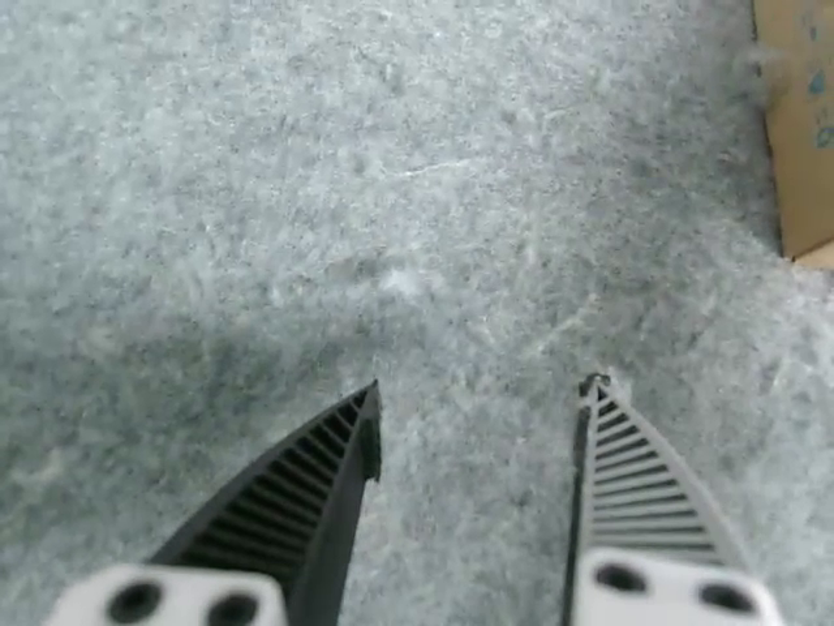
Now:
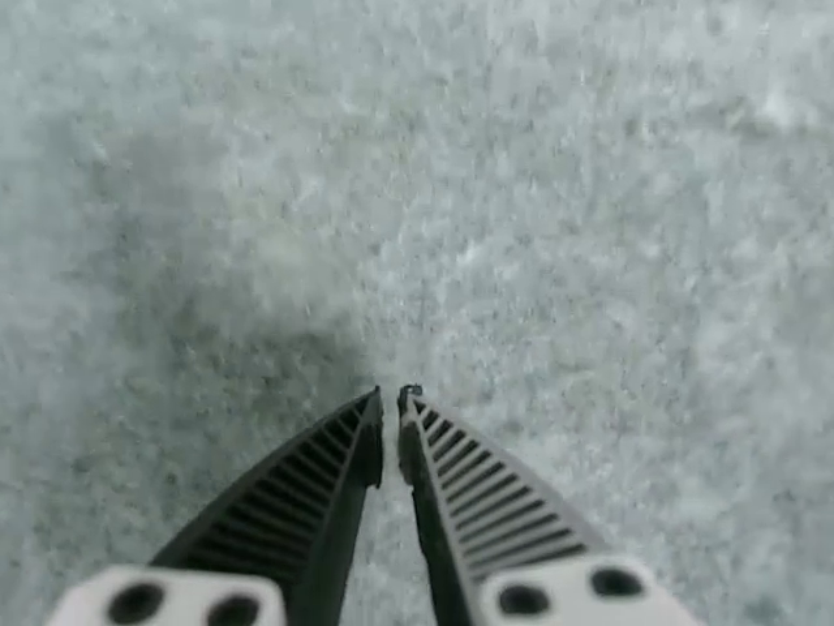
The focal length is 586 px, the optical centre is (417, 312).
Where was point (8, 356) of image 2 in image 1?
out of view
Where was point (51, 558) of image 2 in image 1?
out of view
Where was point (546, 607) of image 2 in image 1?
on the gripper
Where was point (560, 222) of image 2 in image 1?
[177, 411]
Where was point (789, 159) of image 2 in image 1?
[423, 323]
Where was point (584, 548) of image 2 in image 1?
on the gripper
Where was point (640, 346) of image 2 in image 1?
hidden
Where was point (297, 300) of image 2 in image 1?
out of view
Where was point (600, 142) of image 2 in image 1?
[228, 309]
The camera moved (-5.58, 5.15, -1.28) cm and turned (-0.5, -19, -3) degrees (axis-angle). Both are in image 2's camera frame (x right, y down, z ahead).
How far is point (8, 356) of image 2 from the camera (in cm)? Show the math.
Match in image 1: out of view, so can't triangulate
Depth by eye ~ 18.7 cm
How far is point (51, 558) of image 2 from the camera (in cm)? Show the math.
Match in image 1: out of view, so can't triangulate
Depth by eye ~ 16.5 cm
